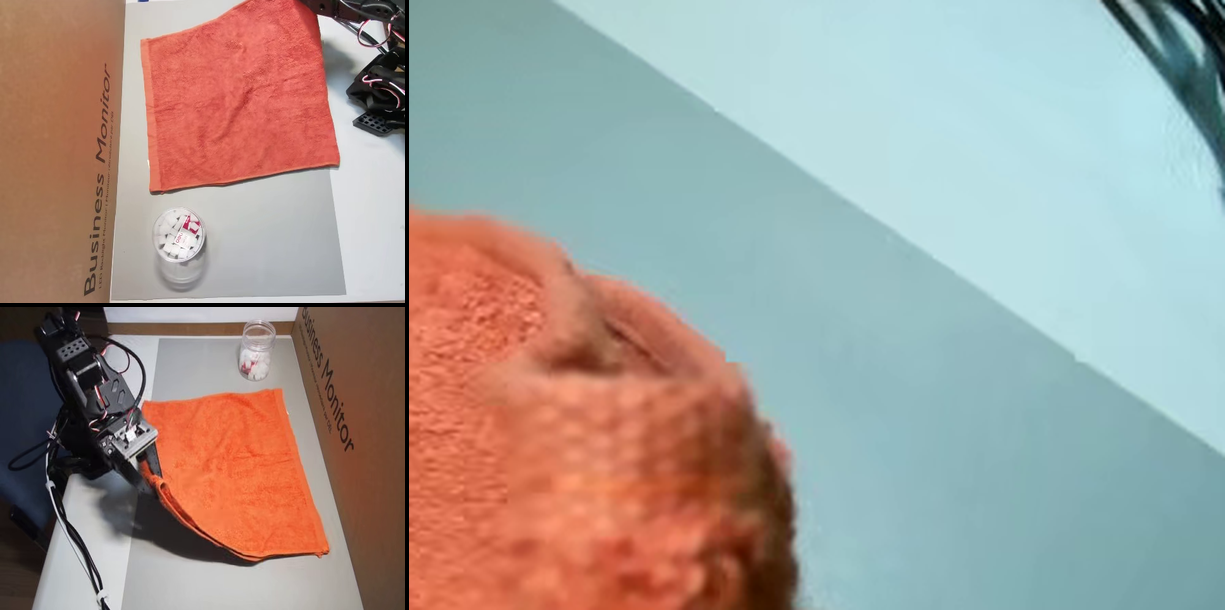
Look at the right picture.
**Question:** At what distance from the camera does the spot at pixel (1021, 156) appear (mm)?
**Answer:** 252 millimeters

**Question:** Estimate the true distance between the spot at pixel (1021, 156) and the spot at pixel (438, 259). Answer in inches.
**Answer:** 5.8 inches

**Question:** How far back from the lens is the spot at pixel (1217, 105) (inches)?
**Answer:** 10.2 inches

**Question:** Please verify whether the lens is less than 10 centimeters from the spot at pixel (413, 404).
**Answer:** no

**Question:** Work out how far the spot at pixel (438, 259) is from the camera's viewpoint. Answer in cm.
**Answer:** 22.2 centimeters

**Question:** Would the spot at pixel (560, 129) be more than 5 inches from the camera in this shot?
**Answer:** yes

